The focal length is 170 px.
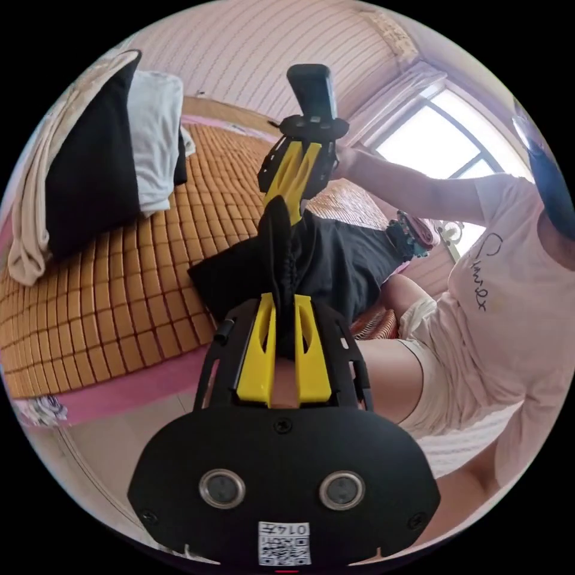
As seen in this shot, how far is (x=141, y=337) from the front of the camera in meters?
0.166

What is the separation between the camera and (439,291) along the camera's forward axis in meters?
1.512

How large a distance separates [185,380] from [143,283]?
0.152 meters

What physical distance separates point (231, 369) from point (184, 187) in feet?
1.347

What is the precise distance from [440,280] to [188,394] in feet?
7.520

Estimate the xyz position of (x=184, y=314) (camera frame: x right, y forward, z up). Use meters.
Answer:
(-0.151, 0.212, -0.030)

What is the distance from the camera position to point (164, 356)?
0.577ft

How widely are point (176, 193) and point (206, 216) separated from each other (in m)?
0.095

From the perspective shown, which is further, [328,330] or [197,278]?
[197,278]

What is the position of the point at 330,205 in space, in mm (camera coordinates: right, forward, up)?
(190, 719, 407)

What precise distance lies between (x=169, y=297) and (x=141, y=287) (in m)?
0.048

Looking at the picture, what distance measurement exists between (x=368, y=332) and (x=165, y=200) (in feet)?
2.093

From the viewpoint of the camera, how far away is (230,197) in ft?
1.162

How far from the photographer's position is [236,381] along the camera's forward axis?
63 mm

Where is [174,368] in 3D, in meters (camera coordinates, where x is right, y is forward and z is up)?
(-0.154, 0.181, -0.100)

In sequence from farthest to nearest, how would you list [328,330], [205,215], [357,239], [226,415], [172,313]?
[357,239] → [205,215] → [172,313] → [328,330] → [226,415]

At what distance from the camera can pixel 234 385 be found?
2.43 inches

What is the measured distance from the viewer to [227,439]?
0.039 metres

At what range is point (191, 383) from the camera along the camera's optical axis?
0.621ft

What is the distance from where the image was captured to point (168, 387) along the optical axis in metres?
0.169

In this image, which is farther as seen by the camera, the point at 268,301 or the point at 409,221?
the point at 409,221

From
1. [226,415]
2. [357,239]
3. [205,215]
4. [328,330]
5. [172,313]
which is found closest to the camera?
[226,415]
